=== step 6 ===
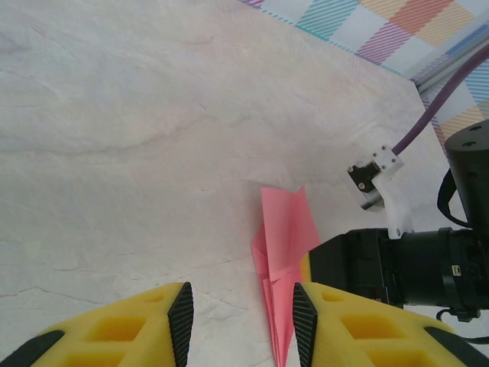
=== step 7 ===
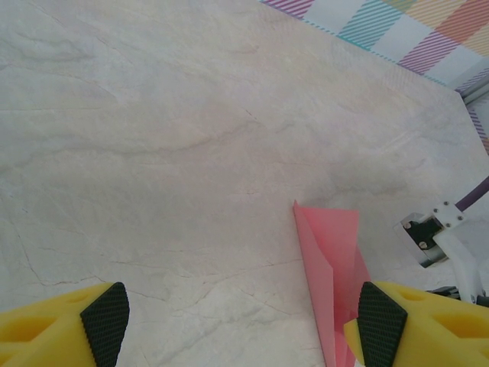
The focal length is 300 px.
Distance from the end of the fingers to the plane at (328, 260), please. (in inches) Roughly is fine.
10 in
